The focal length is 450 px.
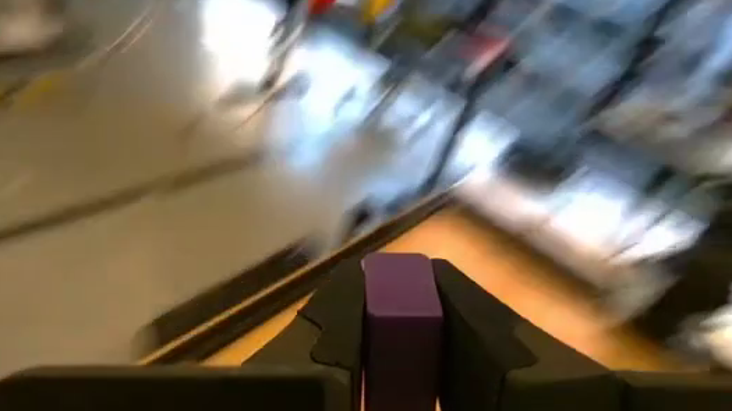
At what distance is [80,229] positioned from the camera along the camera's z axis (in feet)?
5.653

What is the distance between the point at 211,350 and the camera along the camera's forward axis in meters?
0.456

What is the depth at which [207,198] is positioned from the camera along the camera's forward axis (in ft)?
6.850

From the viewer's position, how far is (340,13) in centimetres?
226.9

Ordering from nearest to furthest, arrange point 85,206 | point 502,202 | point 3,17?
point 502,202, point 85,206, point 3,17

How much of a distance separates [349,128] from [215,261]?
5.290 feet

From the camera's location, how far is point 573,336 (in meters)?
0.617

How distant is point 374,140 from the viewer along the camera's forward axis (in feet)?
10.088

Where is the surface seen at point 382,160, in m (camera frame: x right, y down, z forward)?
(0.103, -0.282, 2.857)

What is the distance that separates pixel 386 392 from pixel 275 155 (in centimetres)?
255.0

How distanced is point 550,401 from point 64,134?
104.51 inches

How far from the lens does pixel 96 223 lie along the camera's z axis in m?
1.769

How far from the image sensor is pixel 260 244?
1919 mm

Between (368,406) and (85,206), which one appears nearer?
(368,406)

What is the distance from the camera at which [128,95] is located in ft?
8.793

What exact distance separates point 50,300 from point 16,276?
0.166 meters

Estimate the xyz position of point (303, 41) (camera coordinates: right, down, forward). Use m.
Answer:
(-0.541, -1.412, 3.839)

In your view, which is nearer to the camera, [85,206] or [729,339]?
[729,339]

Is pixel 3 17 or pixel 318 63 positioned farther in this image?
pixel 318 63

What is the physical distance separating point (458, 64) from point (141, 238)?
151.1cm

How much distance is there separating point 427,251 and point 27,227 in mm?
1673

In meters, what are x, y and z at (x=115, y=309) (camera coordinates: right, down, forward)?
(-0.836, 0.348, 1.474)

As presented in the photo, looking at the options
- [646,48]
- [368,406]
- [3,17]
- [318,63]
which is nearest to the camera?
[368,406]
